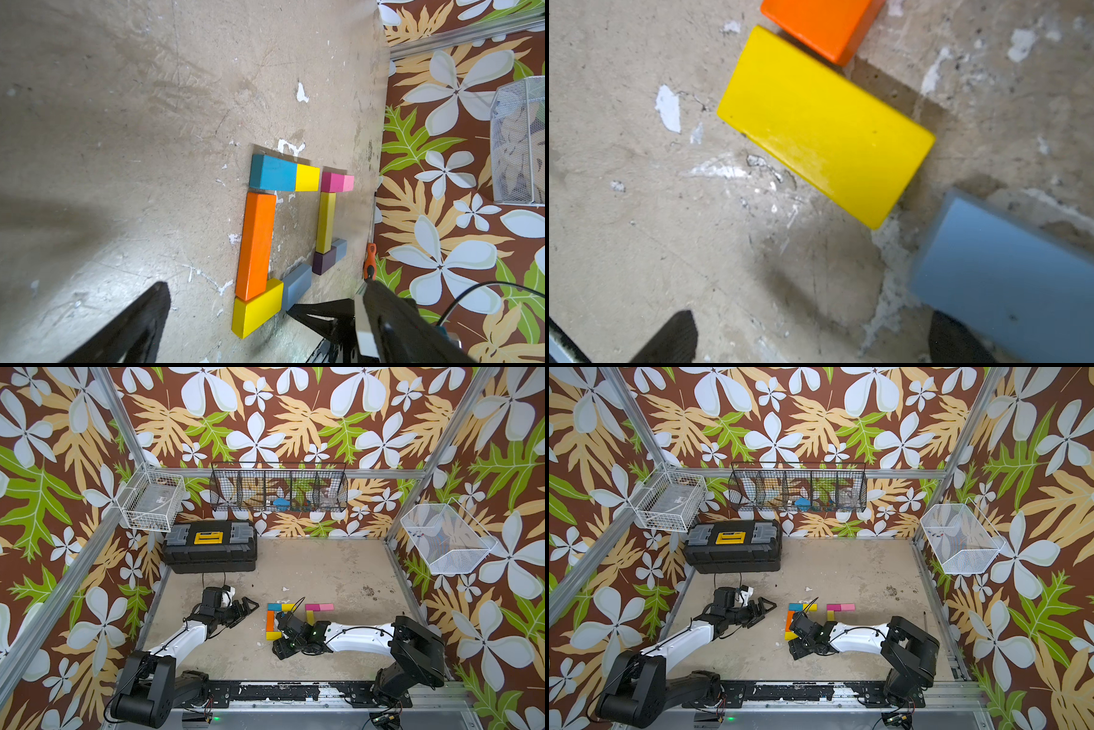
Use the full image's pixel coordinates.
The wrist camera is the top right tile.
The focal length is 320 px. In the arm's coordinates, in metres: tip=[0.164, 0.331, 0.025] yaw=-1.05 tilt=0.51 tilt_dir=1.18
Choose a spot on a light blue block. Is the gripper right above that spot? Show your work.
Light blue block: at (1066, 306)
Where the gripper would land: (827, 297)
Error right in the image ~ 0.063 m
Error up in the image ~ 0.016 m (measured parallel to the ground, though from here the point appears below the landing spot)
Image right, in the arm's axes = (cos(yaw), sin(yaw)) = (cos(-1.05), sin(-1.05)) = (0.498, -0.867)
Image up, in the arm's axes = (-sin(yaw), cos(yaw)) = (0.867, 0.498)
Move = error right * image right + error up * image up = 0.063 * (0.498, -0.867) + 0.016 * (0.867, 0.498) = (0.045, -0.047) m
Goal = tip + move = (0.164, 0.331) + (0.045, -0.047) = (0.209, 0.284) m
Length of the move = sqrt(0.045**2 + (-0.047)**2) = 0.065 m
Lined up (within 0.02 m)? 0.065 >= 0.02, so no
